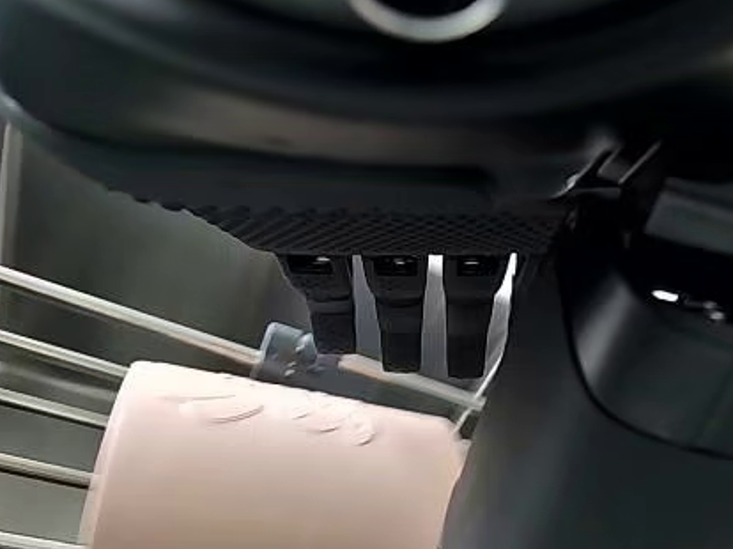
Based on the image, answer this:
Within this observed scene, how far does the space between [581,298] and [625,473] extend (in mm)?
23

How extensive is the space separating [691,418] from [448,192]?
39 mm

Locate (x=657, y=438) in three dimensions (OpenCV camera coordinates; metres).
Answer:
(0.035, 0.020, 0.059)

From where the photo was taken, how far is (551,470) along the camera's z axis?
6.8 cm

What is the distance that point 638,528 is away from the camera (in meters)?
0.064

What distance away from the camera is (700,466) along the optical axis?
58mm

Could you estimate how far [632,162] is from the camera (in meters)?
0.059

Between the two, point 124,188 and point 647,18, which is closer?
point 647,18

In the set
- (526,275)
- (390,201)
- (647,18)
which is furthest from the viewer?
(526,275)

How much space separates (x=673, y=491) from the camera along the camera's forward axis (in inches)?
2.38

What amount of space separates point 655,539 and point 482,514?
2.7cm

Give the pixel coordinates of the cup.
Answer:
(259, 493)

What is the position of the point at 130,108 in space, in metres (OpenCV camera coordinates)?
(-0.022, -0.015, 0.057)

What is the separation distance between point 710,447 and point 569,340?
0.021 m

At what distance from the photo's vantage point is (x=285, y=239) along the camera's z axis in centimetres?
9.6

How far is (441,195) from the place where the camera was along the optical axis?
0.212 ft

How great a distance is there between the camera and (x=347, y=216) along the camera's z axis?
90 millimetres

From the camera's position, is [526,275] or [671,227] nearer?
[671,227]
